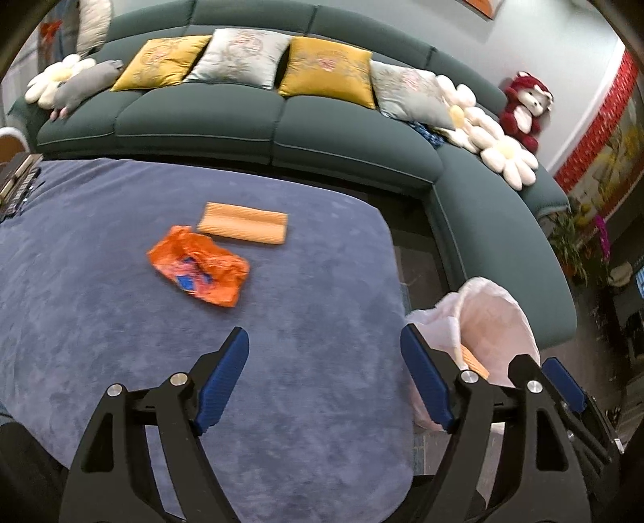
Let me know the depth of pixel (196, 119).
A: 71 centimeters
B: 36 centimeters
A: 71 centimeters
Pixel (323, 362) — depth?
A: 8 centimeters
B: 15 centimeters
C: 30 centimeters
C: 30 centimeters
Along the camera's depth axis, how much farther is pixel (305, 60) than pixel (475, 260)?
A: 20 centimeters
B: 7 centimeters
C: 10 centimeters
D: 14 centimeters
A: 20 centimeters
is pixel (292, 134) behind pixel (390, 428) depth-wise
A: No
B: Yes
B: Yes
